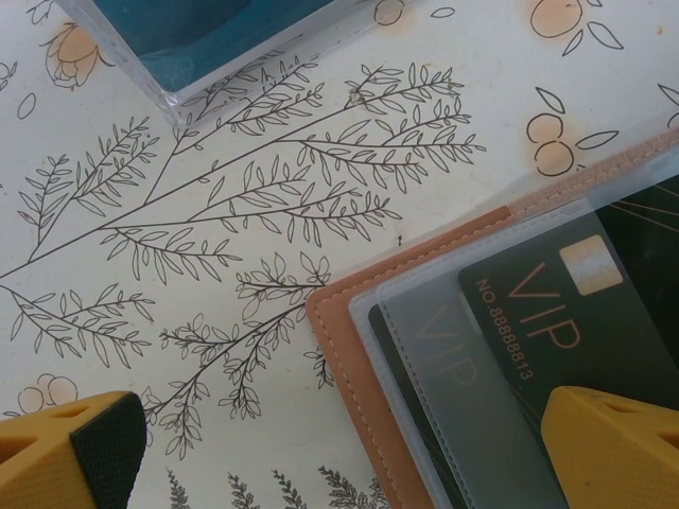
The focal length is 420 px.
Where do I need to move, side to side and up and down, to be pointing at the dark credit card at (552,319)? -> Jog 46 mm to the right and 19 mm up.
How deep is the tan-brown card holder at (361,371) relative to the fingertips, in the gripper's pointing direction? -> That'd be 15 mm.
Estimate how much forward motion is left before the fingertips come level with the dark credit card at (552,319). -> 8 mm more.
